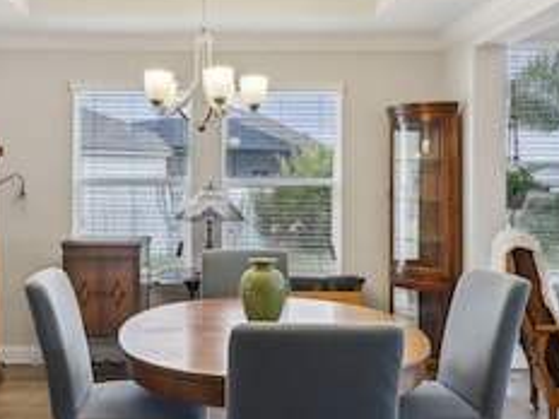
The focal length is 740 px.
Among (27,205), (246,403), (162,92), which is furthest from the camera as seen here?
(27,205)

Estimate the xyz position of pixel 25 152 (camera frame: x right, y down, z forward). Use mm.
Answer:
(-1911, -426, 5321)

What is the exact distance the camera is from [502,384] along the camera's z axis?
9.29 feet

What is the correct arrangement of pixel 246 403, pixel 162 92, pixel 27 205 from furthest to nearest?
pixel 27 205 → pixel 162 92 → pixel 246 403

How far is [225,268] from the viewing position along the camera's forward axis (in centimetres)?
399

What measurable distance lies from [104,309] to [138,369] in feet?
8.50

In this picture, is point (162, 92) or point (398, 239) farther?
point (398, 239)

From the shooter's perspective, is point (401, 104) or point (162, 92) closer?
point (162, 92)

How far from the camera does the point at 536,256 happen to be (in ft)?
13.4

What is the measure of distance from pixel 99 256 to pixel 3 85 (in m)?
1.53

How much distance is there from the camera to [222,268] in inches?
157

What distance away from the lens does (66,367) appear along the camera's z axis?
2.67 m

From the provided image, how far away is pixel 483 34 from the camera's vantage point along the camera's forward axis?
4.82 m

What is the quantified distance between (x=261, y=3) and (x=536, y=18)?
1663 millimetres

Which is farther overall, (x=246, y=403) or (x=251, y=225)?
(x=251, y=225)

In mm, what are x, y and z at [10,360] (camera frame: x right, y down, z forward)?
(-1983, 1098, 5288)

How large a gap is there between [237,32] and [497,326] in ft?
10.2

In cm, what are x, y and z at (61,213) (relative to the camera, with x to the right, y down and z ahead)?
(-164, 2, 535)

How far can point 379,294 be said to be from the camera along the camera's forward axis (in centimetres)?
562

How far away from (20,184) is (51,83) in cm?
79

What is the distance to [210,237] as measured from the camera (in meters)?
5.33

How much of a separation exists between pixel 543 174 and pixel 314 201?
1.61 m

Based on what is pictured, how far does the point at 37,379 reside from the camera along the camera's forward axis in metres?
4.86
